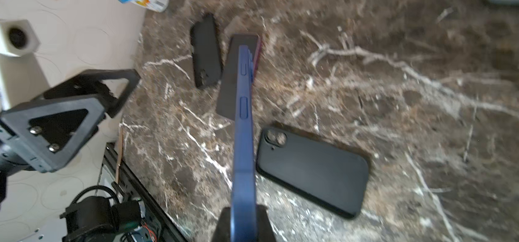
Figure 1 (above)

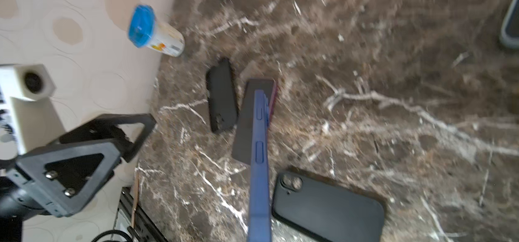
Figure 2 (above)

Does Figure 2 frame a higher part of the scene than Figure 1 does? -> Yes.
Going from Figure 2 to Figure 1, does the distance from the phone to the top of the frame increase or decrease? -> Decrease.
